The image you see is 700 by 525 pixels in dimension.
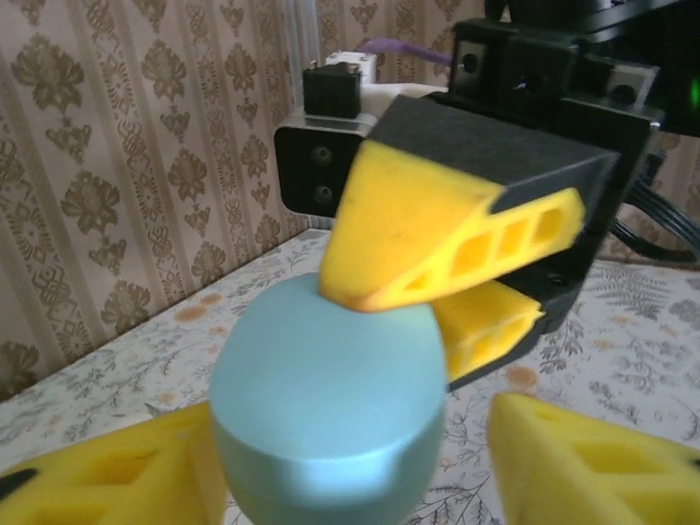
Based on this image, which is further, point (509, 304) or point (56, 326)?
point (56, 326)

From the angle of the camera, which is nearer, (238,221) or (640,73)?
(640,73)

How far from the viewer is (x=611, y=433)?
70mm

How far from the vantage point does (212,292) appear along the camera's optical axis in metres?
0.607

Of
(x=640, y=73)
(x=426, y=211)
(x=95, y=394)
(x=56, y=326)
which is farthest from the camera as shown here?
(x=56, y=326)

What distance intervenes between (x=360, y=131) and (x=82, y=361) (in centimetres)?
46.3

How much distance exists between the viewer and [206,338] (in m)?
0.495

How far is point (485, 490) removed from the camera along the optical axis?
289mm

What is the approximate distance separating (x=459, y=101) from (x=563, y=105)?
3.1 centimetres

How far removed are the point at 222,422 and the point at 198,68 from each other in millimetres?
634

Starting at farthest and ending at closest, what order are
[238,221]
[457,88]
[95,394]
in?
[238,221] > [95,394] > [457,88]

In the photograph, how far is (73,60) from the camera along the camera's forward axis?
44.9 centimetres

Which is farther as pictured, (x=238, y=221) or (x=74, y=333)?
(x=238, y=221)

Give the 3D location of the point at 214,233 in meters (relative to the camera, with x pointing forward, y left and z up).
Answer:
(0.652, 0.213, 0.045)

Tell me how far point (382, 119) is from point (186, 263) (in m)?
0.562

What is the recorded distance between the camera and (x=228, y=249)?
0.680m

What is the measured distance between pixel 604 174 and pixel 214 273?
62.8cm

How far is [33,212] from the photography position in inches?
17.07

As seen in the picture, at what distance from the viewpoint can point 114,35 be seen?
48.3cm

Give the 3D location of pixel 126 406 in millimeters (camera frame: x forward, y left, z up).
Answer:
(396, 213, -134)

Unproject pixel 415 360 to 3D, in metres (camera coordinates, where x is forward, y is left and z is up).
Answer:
(0.075, -0.011, -0.017)

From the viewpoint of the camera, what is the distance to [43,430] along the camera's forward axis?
37.4 cm

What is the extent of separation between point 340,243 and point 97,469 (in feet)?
0.189
